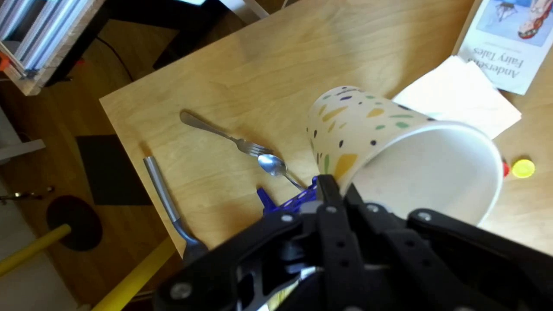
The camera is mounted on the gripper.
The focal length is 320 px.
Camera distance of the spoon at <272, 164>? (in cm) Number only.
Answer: 64.6
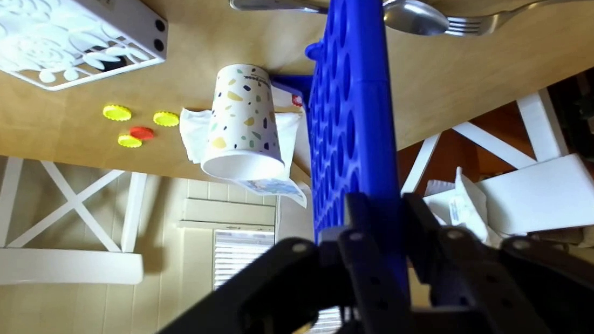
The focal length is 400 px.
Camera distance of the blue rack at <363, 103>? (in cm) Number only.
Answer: 16.1
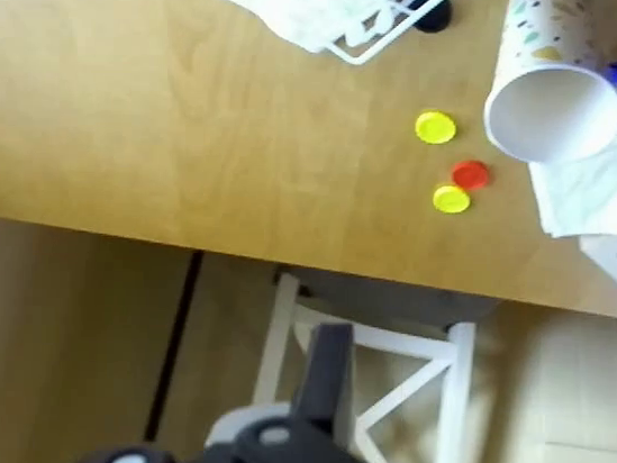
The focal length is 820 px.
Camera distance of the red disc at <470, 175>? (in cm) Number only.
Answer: 73.2
